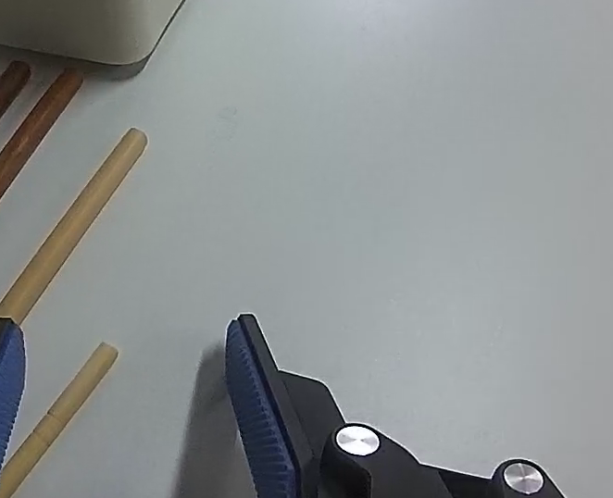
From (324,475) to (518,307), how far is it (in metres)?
0.08

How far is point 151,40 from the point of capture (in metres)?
0.16

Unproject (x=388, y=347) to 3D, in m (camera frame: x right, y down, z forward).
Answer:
(0.020, 0.023, 0.130)

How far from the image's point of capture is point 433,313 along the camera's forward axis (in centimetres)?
13.7

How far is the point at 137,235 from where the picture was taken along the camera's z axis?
0.13 metres

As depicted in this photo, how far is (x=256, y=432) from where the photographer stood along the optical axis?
0.304 feet

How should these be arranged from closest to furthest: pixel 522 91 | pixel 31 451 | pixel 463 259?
pixel 31 451 < pixel 463 259 < pixel 522 91

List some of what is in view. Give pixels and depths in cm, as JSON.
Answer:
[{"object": "short pale stick", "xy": [66, 407], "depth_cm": 10.8}]

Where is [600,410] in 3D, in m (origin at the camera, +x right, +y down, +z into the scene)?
(0.079, 0.042, 0.130)

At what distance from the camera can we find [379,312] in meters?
0.13

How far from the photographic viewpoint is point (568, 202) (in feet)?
0.54

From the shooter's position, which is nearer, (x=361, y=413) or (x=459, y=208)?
(x=361, y=413)

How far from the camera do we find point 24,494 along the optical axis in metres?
0.10

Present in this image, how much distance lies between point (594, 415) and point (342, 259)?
8.0cm

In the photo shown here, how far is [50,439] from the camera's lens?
0.10m

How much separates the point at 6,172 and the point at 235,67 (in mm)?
78

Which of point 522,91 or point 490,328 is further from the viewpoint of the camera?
point 522,91

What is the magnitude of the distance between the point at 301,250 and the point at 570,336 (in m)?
0.08
